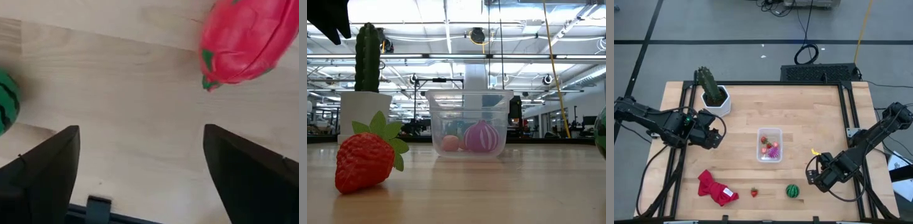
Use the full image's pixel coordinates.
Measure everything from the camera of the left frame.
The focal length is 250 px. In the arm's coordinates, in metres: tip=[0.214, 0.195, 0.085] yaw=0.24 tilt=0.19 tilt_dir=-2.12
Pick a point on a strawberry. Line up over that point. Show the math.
Strawberry: at (254, 25)
Where the gripper would land: (147, 58)
Error right in the image ≈ 0.054 m
Error up in the image ≈ 0.036 m
Image right, in the arm's axes = (cos(yaw), sin(yaw)) = (cos(0.24), sin(0.24)) = (0.971, 0.238)
Image up, in the arm's axes = (-sin(yaw), cos(yaw)) = (-0.238, 0.971)
Move = error right * image right + error up * image up = 0.054 * (0.971, 0.238) + 0.036 * (-0.238, 0.971) = (0.044, 0.048) m
New position = tip + move = (0.214, 0.195) + (0.044, 0.048) = (0.258, 0.243) m
Distance to move = sqrt(0.044^2 + 0.048^2) = 0.065 m
Lined up to begin with (within 0.02 m)? 0.065 >= 0.02, so no
